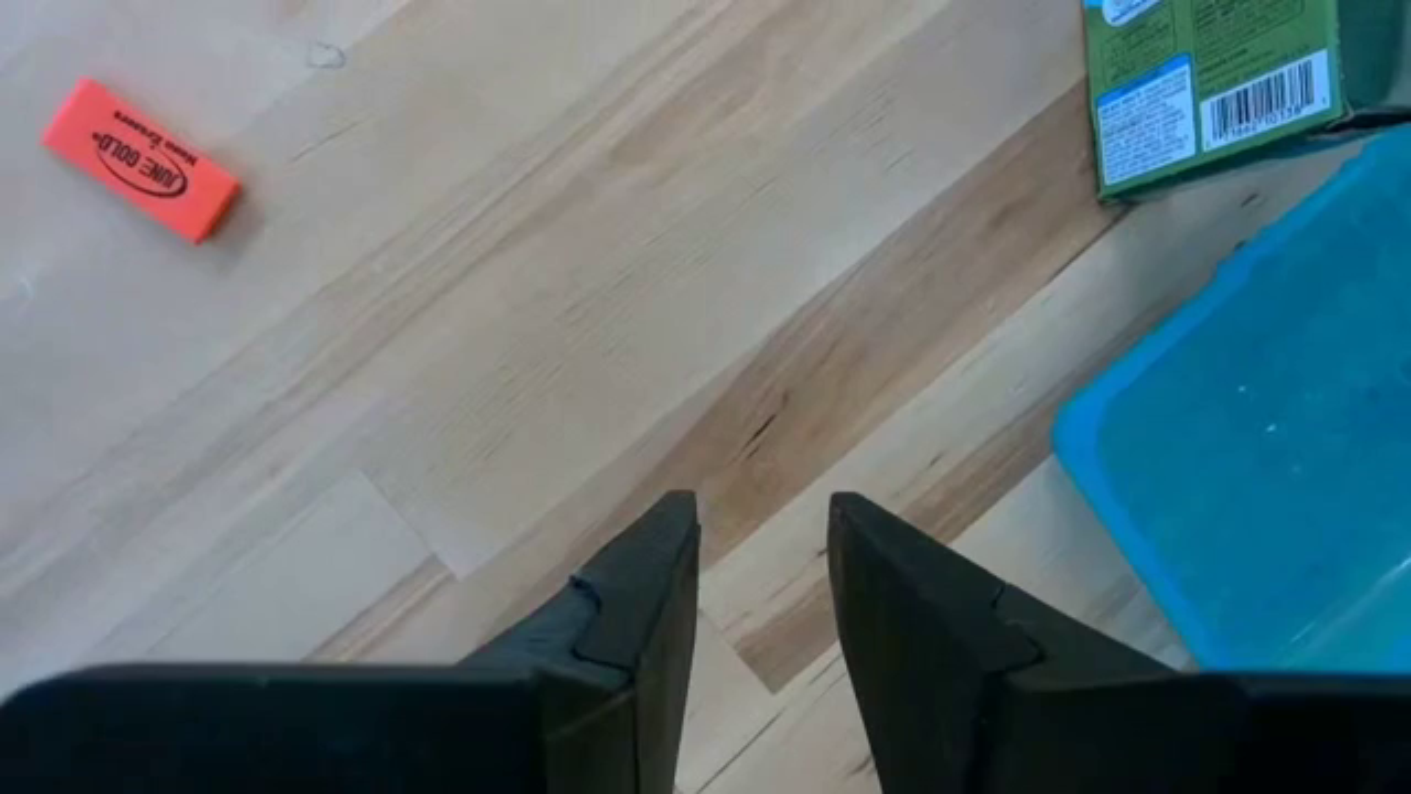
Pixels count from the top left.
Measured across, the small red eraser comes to 2.0 cm.
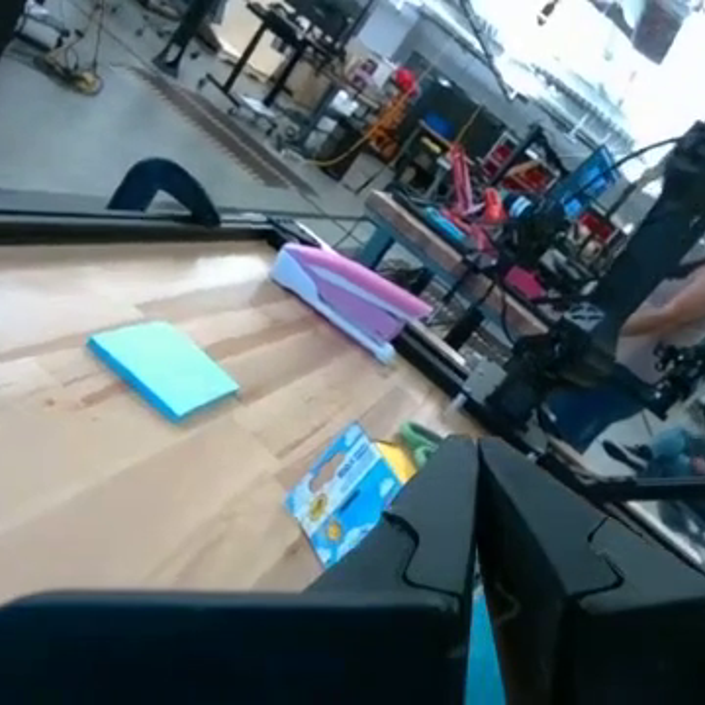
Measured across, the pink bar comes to 7.5 cm.
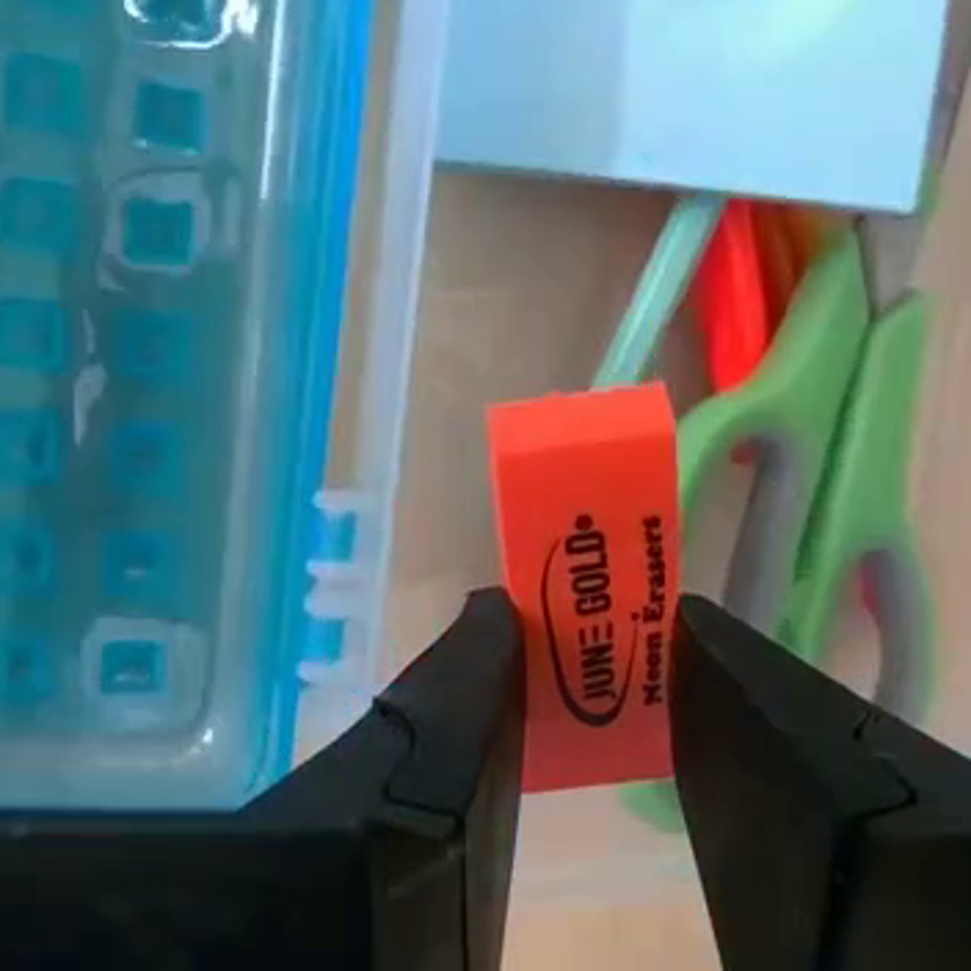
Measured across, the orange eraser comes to 1.8 cm.
